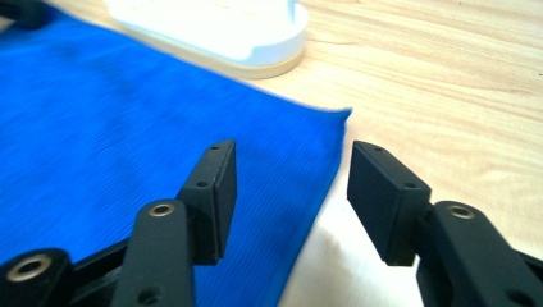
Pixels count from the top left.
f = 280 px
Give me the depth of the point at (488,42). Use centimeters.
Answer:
20.6 cm, roughly.
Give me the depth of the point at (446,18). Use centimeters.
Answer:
22.7 cm, roughly.
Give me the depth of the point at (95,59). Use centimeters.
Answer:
20.6 cm, roughly.
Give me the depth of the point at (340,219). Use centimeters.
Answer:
12.9 cm, roughly.
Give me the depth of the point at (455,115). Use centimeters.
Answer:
16.5 cm, roughly.
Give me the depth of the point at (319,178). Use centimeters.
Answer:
14.1 cm, roughly.
